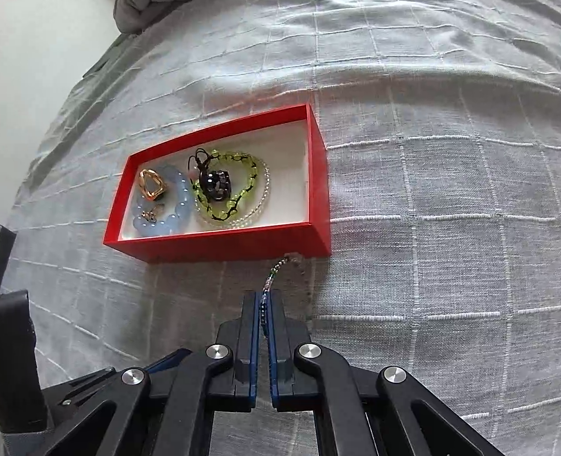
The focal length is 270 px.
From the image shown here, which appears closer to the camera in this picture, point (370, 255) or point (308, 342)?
point (308, 342)

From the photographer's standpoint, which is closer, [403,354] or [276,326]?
[276,326]

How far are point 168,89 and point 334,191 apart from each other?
32.2 centimetres

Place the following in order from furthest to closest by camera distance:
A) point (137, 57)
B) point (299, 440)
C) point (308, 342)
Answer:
point (137, 57)
point (299, 440)
point (308, 342)

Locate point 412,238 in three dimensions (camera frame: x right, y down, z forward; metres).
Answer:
(0.092, 0.007, 0.176)

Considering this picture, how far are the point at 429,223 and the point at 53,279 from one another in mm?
465

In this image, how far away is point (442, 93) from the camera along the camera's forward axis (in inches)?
7.97

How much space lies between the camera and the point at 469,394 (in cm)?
12.1

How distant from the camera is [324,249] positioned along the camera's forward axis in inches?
7.03

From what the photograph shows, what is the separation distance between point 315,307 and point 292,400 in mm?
115

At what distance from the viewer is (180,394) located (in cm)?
5.9

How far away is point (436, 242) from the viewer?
0.555 ft

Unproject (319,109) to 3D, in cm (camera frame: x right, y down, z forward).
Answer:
(3.8, -11.3, 24.3)

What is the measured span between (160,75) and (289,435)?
1.727ft

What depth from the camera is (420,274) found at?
16.5 cm

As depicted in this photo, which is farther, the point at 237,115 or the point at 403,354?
the point at 237,115

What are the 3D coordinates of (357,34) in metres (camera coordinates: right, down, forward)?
(0.103, -0.245, 0.275)

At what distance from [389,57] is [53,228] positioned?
0.55 metres

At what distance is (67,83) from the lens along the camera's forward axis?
1.01 m

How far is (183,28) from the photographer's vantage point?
0.48 metres

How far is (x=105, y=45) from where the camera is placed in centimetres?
117.7

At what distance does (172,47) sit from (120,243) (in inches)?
18.63

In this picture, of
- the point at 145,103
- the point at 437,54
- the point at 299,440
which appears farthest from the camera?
the point at 145,103
